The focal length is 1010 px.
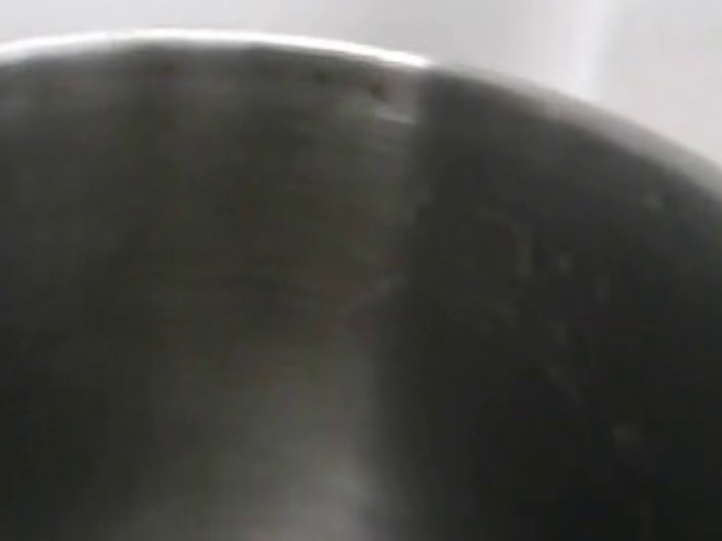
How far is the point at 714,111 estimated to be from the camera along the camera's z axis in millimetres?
294

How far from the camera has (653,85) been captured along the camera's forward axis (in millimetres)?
275

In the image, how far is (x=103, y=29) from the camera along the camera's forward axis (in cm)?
18.2

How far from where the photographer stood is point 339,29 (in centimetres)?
21.1

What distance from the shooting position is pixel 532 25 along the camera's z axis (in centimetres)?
24.1

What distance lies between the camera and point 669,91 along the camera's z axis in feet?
0.917

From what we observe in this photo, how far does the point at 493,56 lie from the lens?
0.782 ft

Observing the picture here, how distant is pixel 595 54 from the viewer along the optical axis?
25.7 centimetres
